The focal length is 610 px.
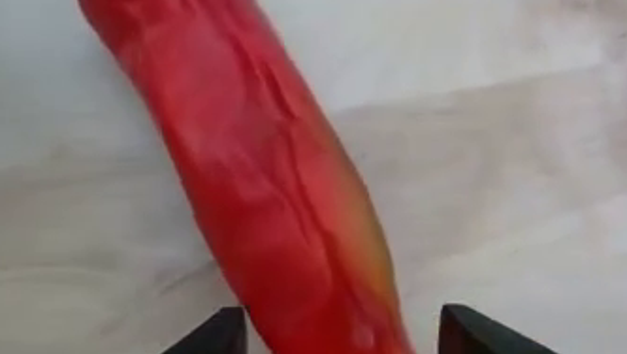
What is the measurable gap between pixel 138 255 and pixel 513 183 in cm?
8.8

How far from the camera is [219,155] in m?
0.102

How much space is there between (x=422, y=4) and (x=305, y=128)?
61 mm

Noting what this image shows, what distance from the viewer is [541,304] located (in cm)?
14.2

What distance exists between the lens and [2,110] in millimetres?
134

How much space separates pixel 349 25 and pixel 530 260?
0.069 metres

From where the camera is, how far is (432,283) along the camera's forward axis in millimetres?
139

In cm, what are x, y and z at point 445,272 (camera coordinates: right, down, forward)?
(3.0, 2.2, 14.0)

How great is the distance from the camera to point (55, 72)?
0.137 meters

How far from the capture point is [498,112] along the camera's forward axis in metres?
0.148

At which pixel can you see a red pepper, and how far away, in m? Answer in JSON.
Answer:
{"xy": [264, 183], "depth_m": 0.101}

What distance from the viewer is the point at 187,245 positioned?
0.134 m

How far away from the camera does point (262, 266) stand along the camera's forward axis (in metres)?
0.101

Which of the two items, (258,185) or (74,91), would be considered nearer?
(258,185)

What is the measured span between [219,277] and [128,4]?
0.196 feet

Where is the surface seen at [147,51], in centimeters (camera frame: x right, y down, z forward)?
(-2.9, -2.1, 10.6)

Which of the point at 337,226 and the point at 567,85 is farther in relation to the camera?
the point at 567,85
